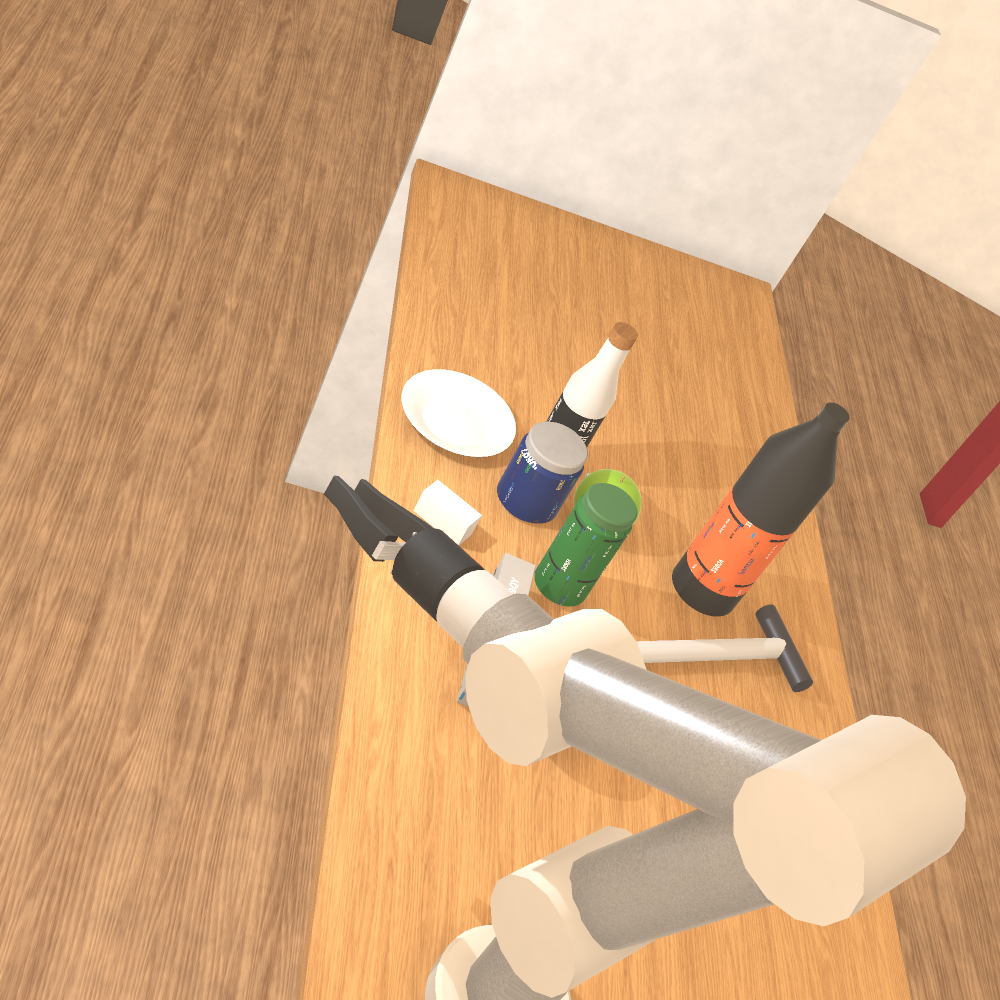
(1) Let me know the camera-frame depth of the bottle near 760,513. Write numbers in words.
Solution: One hundred fifty-one centimetres.
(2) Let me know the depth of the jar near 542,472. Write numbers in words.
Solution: One hundred fifty-six centimetres.
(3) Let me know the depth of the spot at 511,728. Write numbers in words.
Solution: One hundred two centimetres.
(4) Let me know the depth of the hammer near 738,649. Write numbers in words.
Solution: One hundred fifty-seven centimetres.
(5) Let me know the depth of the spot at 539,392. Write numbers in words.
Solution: One hundred eighty centimetres.
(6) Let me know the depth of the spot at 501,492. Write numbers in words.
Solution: One hundred sixty-one centimetres.
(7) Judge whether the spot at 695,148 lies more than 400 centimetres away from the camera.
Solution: No.
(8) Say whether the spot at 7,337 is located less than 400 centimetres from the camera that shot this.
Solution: Yes.
